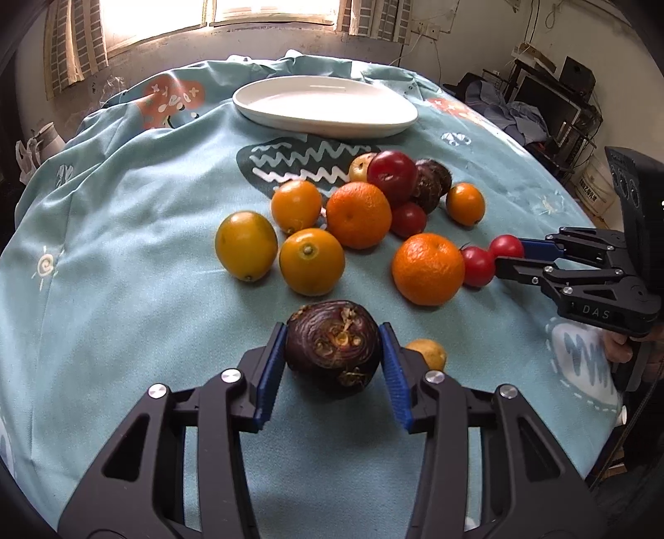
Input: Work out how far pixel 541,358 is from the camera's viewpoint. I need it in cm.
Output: 13.3
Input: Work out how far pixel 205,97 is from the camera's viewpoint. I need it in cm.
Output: 30.7
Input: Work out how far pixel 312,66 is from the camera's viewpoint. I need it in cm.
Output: 39.5
